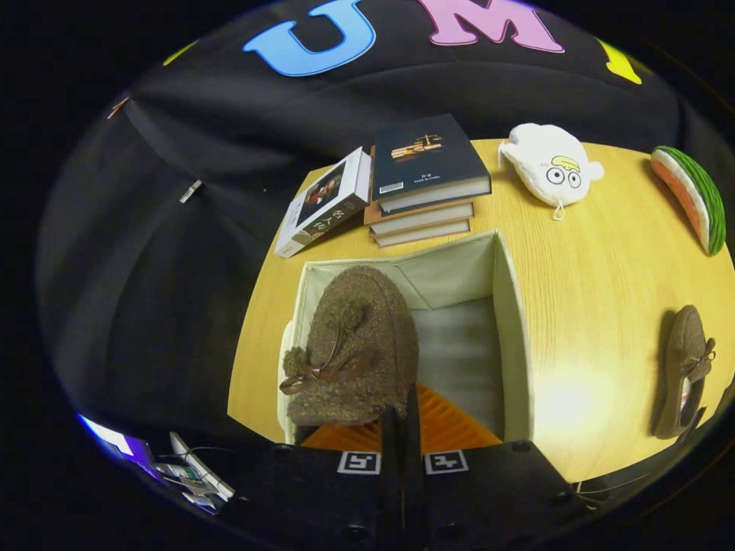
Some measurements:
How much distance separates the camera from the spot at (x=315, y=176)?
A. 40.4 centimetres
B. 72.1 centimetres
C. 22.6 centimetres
B. 72.1 centimetres
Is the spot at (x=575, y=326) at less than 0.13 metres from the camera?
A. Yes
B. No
B. No
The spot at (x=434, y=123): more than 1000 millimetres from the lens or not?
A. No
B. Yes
A. No
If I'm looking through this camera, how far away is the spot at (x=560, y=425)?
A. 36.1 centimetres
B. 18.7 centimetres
B. 18.7 centimetres
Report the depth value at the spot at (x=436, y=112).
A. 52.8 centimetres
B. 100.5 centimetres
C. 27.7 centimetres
A. 52.8 centimetres
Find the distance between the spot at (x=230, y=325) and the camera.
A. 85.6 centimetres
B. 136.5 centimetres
A. 85.6 centimetres
